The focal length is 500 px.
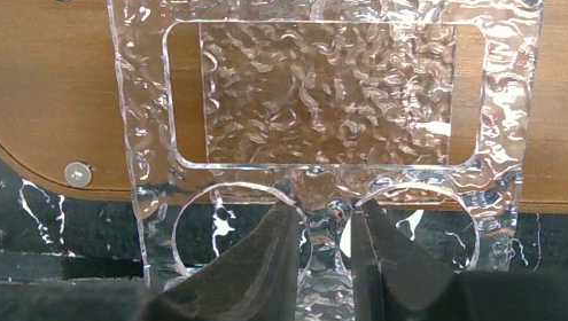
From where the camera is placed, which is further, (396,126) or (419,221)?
(419,221)

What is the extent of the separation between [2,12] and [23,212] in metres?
0.10

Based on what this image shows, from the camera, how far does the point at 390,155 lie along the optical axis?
0.12 m

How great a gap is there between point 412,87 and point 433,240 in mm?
146

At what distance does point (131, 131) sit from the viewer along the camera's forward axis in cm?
12.7

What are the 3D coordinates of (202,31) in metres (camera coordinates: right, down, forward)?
(-0.019, -0.030, 0.117)

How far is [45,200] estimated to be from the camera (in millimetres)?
260

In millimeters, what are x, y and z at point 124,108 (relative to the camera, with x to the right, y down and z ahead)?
(-38, -13, 125)

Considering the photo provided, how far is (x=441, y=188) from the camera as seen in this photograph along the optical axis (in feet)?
0.42

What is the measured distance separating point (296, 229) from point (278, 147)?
22 mm

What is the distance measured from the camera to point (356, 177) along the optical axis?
0.420 ft

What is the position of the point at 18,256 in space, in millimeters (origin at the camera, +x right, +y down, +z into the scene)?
(-137, 50, 275)

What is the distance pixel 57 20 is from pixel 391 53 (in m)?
0.15

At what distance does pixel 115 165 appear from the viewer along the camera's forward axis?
0.22m

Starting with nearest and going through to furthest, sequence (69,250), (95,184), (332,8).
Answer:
(332,8)
(95,184)
(69,250)

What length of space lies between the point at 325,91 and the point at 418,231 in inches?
5.69

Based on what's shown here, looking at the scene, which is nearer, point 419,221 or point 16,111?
point 16,111

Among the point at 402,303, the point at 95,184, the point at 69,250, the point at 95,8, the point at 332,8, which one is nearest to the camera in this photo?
the point at 402,303

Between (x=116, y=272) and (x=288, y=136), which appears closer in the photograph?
(x=288, y=136)

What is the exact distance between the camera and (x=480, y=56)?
4.49 inches

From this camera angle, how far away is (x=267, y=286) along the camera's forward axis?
86 millimetres

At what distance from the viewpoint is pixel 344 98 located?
12.1cm

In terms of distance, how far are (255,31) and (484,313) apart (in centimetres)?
9.1
